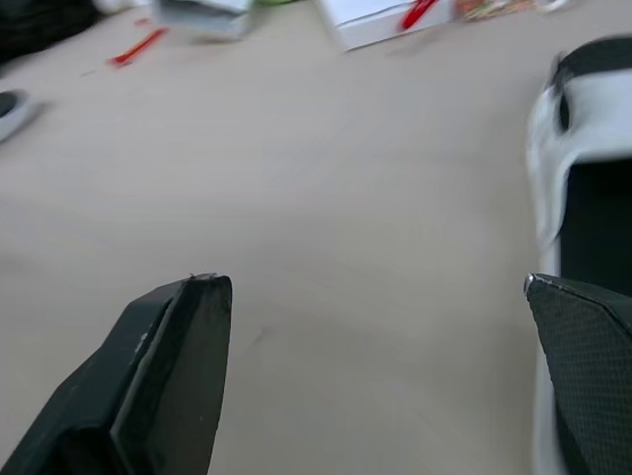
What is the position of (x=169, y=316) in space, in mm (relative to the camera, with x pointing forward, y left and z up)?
(72, 24, -13)

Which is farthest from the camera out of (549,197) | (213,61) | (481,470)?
(213,61)

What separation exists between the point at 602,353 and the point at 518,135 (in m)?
0.143

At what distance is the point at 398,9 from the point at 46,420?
35.6 cm

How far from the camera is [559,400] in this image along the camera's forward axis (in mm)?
85

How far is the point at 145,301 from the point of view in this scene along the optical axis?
7.8 centimetres

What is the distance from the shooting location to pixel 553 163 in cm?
15.6

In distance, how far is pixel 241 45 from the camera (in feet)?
1.325

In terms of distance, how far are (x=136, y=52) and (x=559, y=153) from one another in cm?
47.8

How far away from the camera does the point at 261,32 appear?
40.9 cm

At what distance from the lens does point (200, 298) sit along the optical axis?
0.082 meters

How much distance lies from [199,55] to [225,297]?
38.4 centimetres

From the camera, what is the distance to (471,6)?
11.95 inches

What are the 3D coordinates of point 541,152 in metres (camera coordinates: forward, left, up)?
(0.170, -0.088, 0.033)

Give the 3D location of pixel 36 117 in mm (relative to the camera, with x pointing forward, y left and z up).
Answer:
(458, 282, 120)

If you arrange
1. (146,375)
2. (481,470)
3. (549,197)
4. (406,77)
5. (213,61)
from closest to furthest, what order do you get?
1. (146,375)
2. (481,470)
3. (549,197)
4. (406,77)
5. (213,61)

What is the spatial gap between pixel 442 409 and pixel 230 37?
1.327 feet

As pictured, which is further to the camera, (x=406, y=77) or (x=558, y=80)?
(x=406, y=77)

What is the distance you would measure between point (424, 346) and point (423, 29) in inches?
9.73

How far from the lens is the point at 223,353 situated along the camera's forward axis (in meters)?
0.095

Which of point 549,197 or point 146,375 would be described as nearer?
point 146,375

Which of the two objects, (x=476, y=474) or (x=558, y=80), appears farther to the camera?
(x=558, y=80)

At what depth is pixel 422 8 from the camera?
1.053 ft
